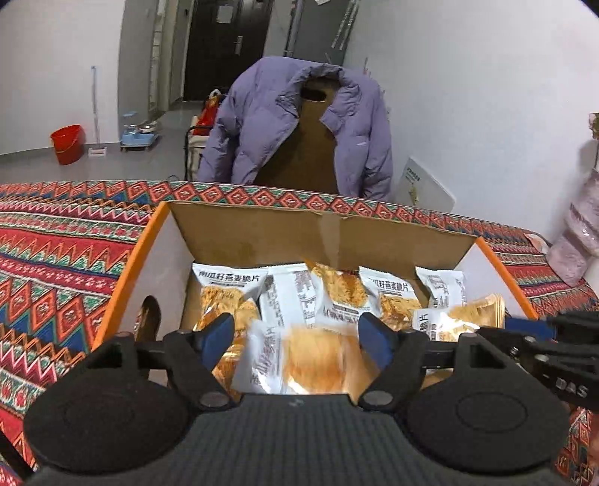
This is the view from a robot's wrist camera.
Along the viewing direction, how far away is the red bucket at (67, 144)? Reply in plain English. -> 1690 mm.
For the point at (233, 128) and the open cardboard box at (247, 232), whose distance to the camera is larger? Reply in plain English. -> The farther one is the point at (233, 128).
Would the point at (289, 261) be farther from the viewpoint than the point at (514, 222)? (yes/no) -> No.
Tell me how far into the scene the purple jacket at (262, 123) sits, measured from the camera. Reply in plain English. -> Estimated at 861 mm.
